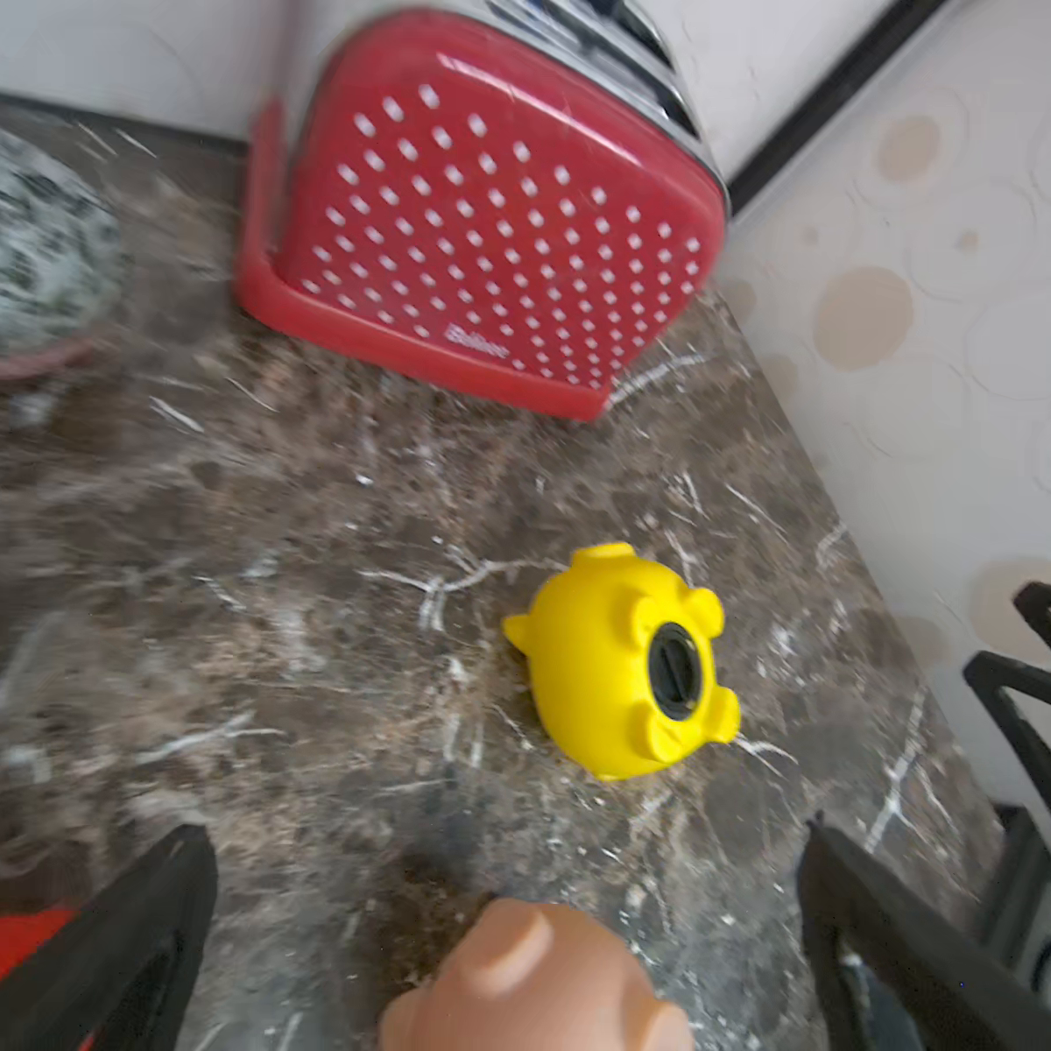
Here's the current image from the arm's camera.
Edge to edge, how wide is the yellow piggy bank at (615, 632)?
Maybe 11 centimeters.

